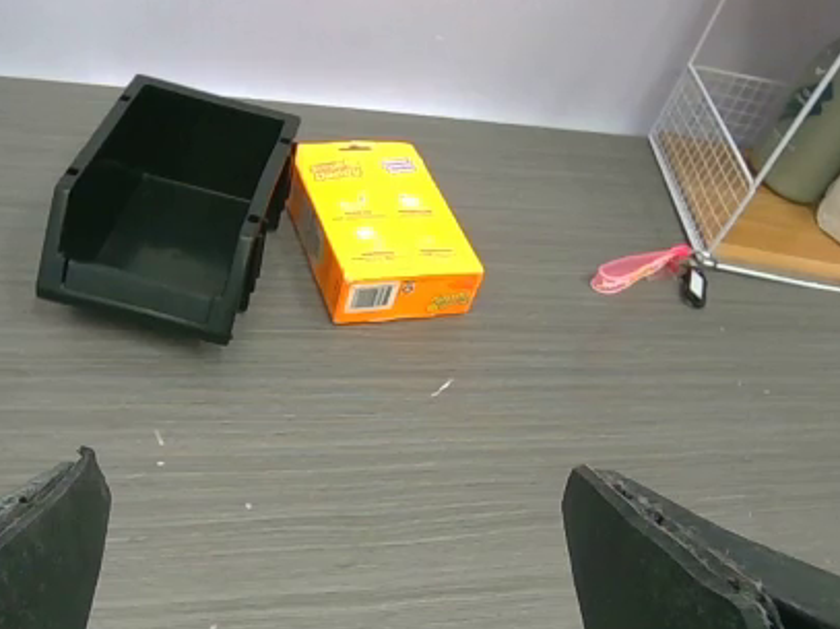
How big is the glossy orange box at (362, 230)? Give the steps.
Physical span: about 11.2 cm
Edges: (300, 236), (456, 223)
Span in pixels = sqrt((456 - 300)^2 + (236 - 223)^2) = 157 px
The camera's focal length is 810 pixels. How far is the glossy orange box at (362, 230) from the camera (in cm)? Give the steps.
Depth = focal length * physical span / span in pixels = 810 * 11.2 / 157 = 57.8 cm
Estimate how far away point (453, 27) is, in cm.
70.8
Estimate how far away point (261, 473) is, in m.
0.46
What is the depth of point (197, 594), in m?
0.41
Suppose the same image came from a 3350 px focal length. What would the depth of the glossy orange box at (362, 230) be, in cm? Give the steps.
Depth = focal length * physical span / span in pixels = 3350 * 11.2 / 157 = 239.0 cm
